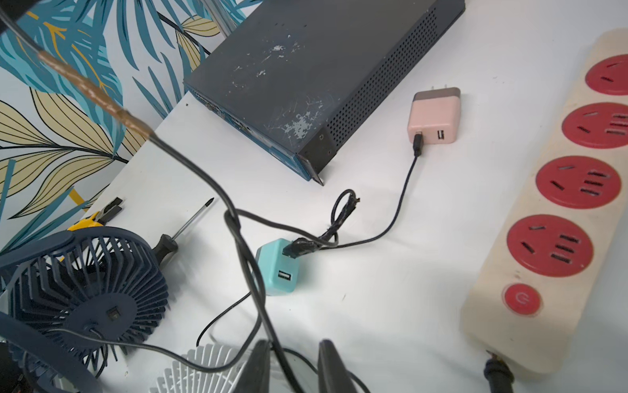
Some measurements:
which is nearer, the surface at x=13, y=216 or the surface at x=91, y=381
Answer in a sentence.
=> When the surface at x=13, y=216 and the surface at x=91, y=381 are compared by distance to the camera, the closer is the surface at x=91, y=381.
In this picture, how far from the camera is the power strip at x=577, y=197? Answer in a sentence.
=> The power strip at x=577, y=197 sits 175 millimetres from the camera.
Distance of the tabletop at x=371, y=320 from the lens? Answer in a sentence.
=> As far as I can tell, the tabletop at x=371, y=320 is 210 millimetres from the camera.
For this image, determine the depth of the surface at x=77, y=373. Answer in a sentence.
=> The surface at x=77, y=373 has a depth from the camera of 193 millimetres.
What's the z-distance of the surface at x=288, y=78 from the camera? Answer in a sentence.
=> The surface at x=288, y=78 sits 376 millimetres from the camera.
